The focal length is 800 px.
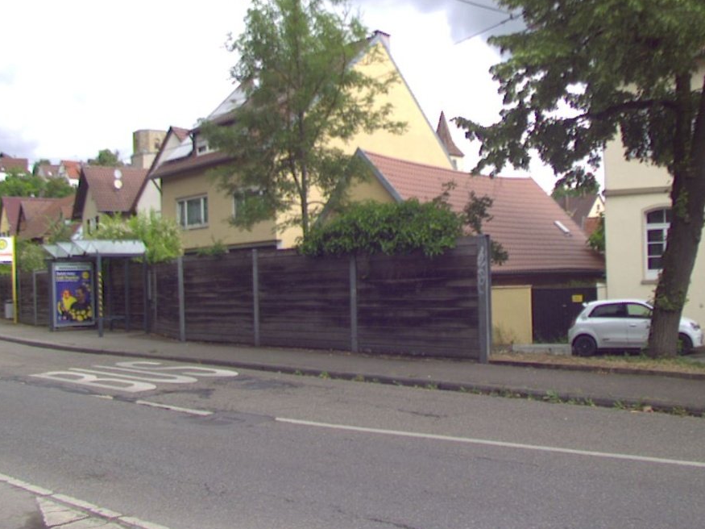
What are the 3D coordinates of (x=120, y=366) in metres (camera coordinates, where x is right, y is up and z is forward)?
(-4.67, -2.00, 16.07)

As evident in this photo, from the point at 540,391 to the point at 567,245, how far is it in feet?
86.4

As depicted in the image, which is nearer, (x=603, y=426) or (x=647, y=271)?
(x=603, y=426)

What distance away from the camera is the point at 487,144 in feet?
50.9

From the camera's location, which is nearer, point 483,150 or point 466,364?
point 466,364

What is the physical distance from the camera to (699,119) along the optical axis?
13.4m

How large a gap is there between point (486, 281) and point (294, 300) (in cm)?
483

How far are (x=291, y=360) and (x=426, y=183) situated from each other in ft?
57.5

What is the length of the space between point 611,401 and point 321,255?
7.66 m

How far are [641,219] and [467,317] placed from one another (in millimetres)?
13230

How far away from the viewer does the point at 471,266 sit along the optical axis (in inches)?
527

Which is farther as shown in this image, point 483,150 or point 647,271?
point 647,271

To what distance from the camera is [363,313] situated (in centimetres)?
1521

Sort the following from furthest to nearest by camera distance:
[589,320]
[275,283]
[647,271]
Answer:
[647,271] → [589,320] → [275,283]

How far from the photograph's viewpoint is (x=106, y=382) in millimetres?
13855

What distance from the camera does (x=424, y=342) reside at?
558 inches

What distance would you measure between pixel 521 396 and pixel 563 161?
5.98 metres

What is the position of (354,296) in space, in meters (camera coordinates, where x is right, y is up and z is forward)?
(0.04, -0.59, 15.41)

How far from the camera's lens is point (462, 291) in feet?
44.5

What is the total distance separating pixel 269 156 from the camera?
17.1 m

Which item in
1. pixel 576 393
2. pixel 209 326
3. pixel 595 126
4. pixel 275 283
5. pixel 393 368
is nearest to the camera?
pixel 576 393

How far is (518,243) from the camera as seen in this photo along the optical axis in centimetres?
3208

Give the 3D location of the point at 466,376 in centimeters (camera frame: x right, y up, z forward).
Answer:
(167, -160, 1172)
